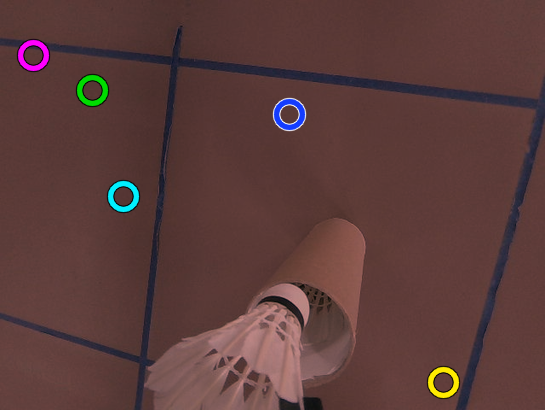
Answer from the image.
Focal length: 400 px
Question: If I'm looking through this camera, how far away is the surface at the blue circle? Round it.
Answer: Roughly 44 centimetres.

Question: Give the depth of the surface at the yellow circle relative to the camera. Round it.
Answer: 44 centimetres, roughly.

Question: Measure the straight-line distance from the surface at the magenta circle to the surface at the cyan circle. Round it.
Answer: Approximately 21 centimetres.

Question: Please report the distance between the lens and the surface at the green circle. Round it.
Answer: 50 centimetres.

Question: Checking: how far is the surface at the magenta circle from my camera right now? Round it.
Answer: 51 centimetres or so.

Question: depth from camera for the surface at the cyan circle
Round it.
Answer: Its depth is about 51 centimetres.

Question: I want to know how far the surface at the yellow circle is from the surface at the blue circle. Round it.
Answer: Roughly 34 centimetres.

